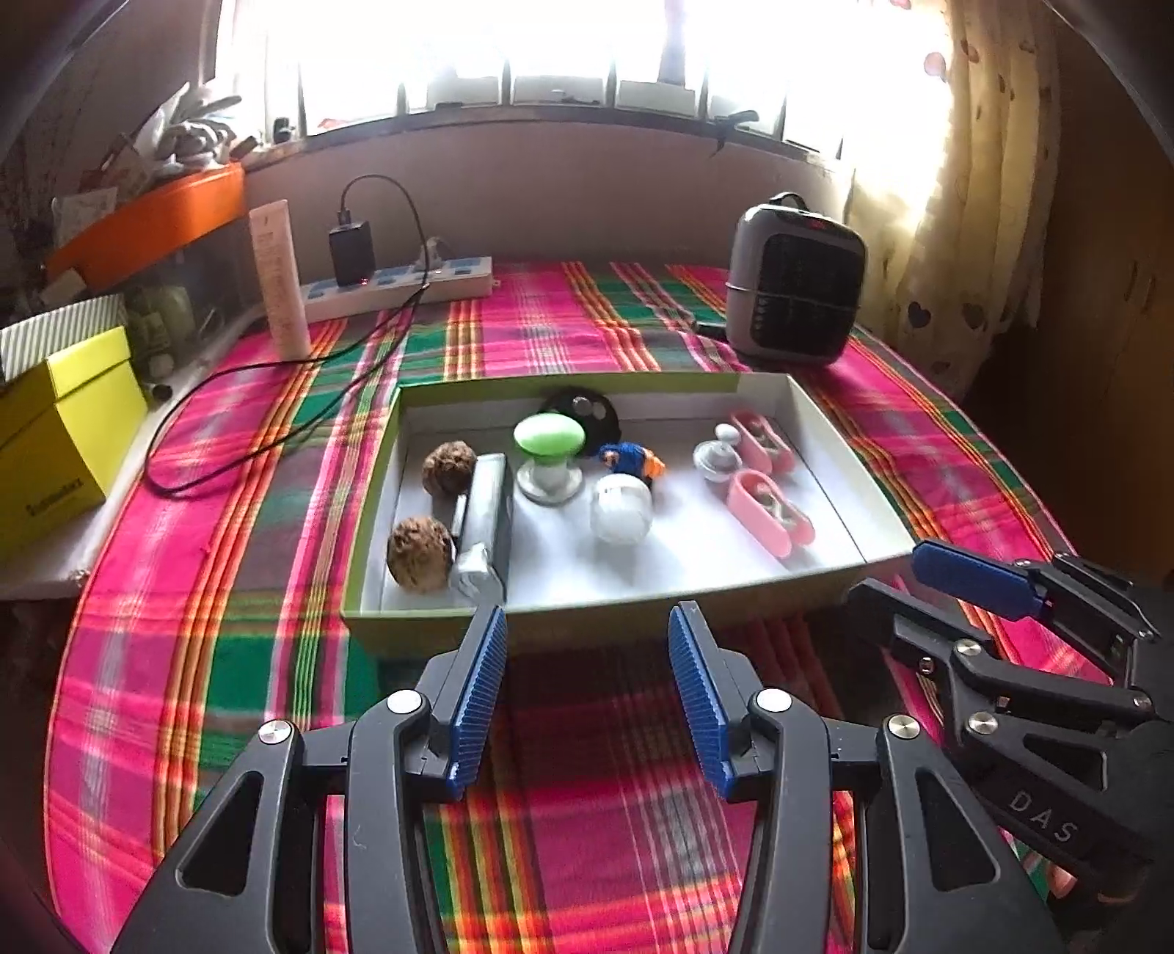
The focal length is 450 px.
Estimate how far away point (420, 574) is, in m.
0.165
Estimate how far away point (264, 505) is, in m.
0.211
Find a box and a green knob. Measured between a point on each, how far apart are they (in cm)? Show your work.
Box: pixel (687, 544), depth ≈ 20.8 cm
Green knob: pixel (552, 439), depth ≈ 20.8 cm
Gap in the image plane ≈ 8.0 cm
Depth gap = 20.8 - 20.8 = 0.0 cm
Distance = √(gap in the image plane² + depth gap²) = √(8.0² + 0.0²) = 8.0 cm
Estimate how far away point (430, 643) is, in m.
0.150
